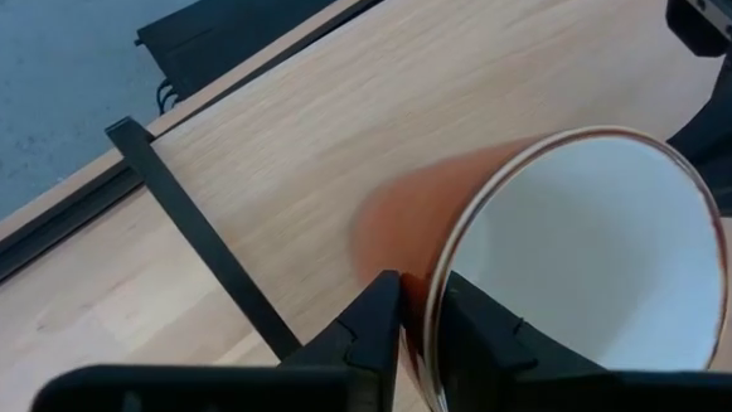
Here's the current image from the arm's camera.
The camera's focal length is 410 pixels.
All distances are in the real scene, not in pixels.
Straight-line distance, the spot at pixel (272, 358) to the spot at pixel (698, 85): 368 millimeters.
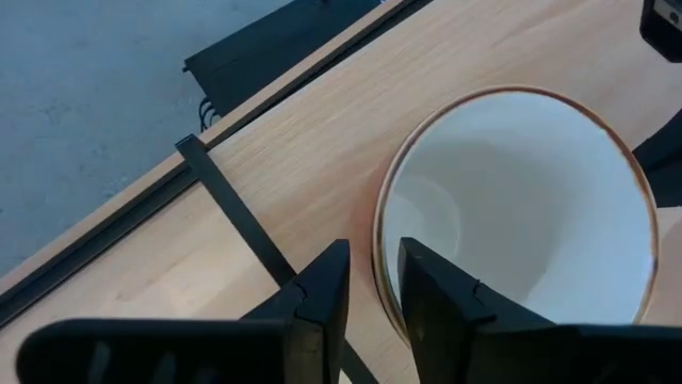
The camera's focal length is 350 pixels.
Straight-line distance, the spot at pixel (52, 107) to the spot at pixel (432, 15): 1347 millimeters.
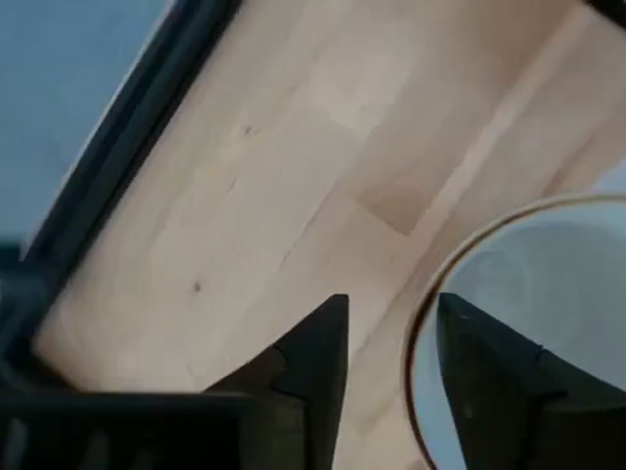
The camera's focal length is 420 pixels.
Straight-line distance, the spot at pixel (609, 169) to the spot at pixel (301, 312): 167 millimeters.
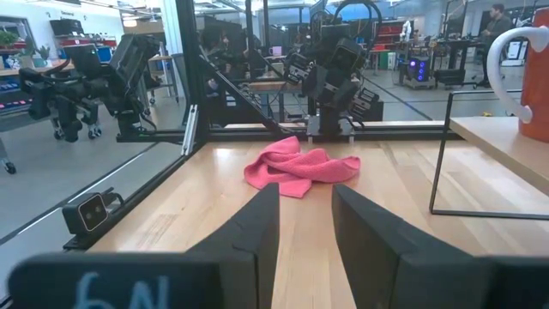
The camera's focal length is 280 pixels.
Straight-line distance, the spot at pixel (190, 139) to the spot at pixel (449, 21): 5117 millimeters.
